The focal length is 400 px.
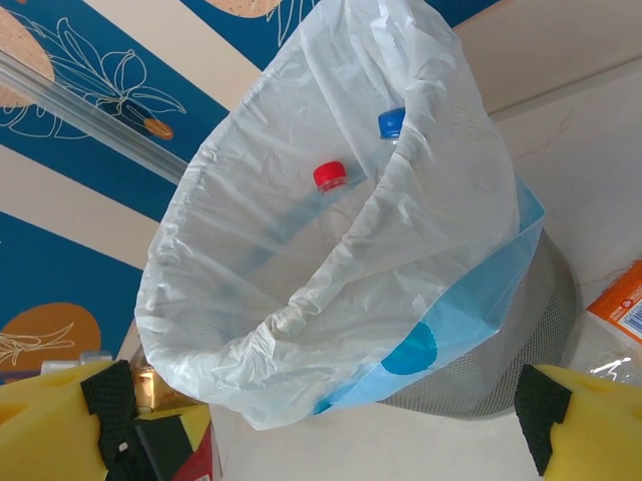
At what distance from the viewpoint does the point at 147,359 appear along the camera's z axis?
22.9cm

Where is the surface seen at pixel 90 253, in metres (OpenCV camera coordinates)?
(-0.438, 0.024, 0.751)

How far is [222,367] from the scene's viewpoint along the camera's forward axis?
0.176 metres

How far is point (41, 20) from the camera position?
1.939 feet

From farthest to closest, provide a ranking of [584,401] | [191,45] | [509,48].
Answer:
[191,45] > [509,48] > [584,401]

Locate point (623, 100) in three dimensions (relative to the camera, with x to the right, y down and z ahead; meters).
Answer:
(0.305, -0.141, 0.392)

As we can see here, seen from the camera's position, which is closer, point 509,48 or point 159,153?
point 509,48

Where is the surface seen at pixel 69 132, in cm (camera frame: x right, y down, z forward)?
(-48.3, -20.9, 75.6)

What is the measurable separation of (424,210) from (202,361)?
123 millimetres

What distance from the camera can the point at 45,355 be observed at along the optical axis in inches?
26.64

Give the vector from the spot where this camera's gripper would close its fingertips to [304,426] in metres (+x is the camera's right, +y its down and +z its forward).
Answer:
(-0.020, 0.206, 0.411)

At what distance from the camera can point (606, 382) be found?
0.258 ft

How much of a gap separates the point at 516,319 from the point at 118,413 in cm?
26.2

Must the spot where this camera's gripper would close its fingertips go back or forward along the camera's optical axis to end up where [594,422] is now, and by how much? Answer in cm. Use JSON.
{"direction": "back", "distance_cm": 2.5}

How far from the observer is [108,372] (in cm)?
8.5

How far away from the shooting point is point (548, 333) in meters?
0.318

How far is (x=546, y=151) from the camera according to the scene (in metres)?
0.430

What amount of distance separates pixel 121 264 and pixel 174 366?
0.661 metres

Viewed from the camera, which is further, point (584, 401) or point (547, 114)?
point (547, 114)

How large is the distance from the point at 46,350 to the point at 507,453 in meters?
0.723

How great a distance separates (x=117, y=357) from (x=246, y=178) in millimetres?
568

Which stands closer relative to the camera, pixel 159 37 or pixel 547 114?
pixel 547 114

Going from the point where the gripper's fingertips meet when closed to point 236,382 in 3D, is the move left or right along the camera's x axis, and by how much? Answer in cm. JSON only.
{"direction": "left", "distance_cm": 3.9}

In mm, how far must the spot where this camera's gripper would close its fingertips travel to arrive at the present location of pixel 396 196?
80

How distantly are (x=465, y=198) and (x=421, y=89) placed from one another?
1.95 inches

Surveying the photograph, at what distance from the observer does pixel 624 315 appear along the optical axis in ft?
0.832

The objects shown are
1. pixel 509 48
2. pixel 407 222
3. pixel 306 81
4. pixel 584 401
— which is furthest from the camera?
pixel 509 48
